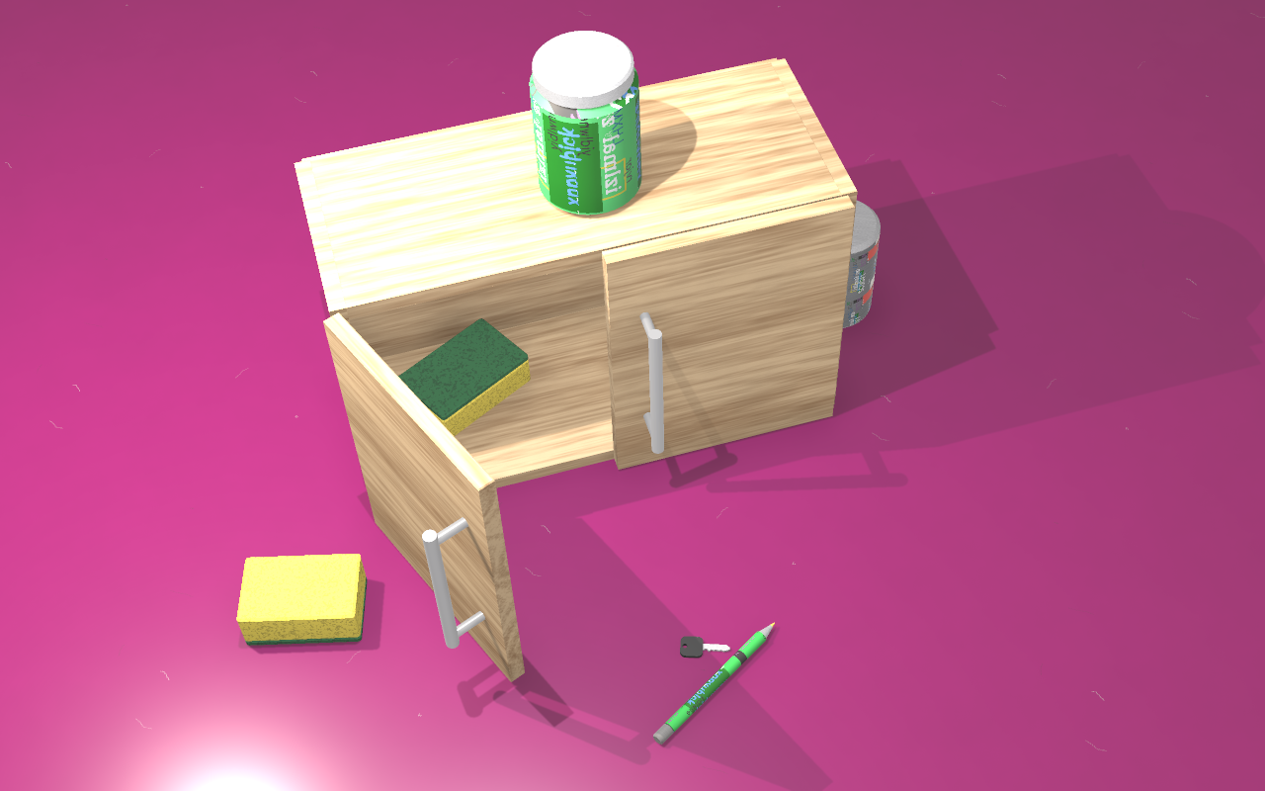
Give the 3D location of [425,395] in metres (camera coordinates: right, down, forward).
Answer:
(-0.185, 0.000, 1.474)

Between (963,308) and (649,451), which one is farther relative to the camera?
(963,308)

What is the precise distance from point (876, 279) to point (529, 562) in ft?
1.513

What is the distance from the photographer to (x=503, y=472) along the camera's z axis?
1463 millimetres

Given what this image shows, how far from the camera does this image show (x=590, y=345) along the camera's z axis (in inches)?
61.19

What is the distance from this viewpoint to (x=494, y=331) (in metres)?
1.520

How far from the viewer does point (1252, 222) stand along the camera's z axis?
1.650 metres

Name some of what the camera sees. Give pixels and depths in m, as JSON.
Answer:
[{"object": "key", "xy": [698, 647], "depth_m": 1.357}, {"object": "jar", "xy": [586, 122], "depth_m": 1.218}]

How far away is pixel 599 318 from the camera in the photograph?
5.168ft

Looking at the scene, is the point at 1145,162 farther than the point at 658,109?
Yes

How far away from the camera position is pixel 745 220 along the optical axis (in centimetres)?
129.2

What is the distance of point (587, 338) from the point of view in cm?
156.0

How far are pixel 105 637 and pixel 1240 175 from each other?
1.192 metres

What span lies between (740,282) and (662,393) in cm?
11.2

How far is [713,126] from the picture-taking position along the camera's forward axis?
136.3cm

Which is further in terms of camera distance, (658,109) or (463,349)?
(463,349)

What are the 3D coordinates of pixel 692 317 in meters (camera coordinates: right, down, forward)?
(0.049, -0.063, 1.345)

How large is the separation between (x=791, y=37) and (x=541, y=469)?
661 mm
